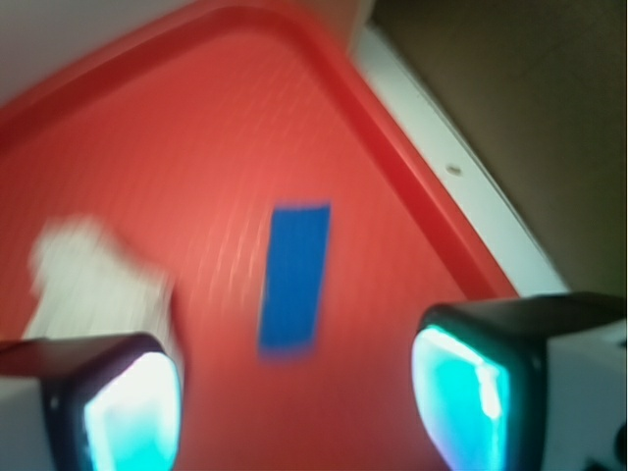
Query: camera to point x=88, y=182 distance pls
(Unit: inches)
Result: 6.5 in.
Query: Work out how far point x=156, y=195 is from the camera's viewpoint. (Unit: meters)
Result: 0.165 m.
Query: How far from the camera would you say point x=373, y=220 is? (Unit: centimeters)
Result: 16.7 cm.
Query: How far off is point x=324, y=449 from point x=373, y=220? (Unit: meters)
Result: 0.112 m.
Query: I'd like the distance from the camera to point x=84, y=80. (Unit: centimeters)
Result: 16.9 cm.
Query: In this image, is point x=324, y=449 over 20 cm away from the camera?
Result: No.
